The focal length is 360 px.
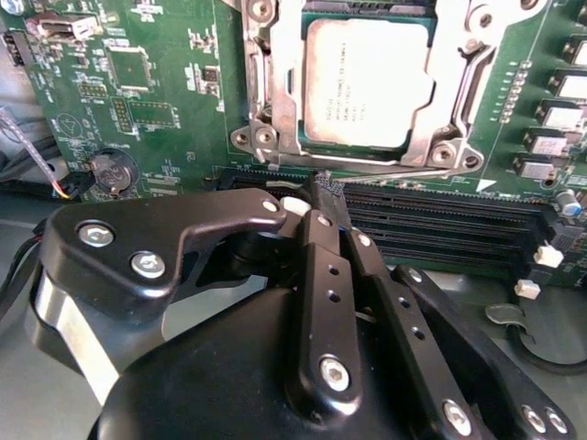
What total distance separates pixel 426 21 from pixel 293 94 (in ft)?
0.161

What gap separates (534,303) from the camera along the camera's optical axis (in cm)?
17.0

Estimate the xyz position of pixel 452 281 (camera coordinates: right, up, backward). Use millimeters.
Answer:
(81, -32, -182)

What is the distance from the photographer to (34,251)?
0.175 metres

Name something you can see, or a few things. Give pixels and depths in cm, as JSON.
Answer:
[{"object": "board", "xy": [157, 110], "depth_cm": 15.6}, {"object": "cpu", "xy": [367, 82], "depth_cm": 12.4}, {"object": "lever", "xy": [404, 173], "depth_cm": 14.9}]

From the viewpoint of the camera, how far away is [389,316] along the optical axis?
0.287ft

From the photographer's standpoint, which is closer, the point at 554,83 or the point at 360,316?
the point at 360,316

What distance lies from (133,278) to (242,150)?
0.101 m

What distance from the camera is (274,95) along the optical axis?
134mm

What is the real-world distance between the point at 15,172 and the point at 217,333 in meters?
0.206

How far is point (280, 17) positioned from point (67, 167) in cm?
13.8

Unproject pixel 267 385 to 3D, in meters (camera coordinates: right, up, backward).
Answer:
(-0.004, -0.030, -0.064)

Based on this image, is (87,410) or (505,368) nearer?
(505,368)

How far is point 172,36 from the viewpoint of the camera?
135 millimetres

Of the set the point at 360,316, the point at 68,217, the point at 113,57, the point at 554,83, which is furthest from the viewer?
the point at 113,57

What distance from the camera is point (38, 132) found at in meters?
0.195

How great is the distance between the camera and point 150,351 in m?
0.064

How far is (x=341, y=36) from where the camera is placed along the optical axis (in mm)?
117
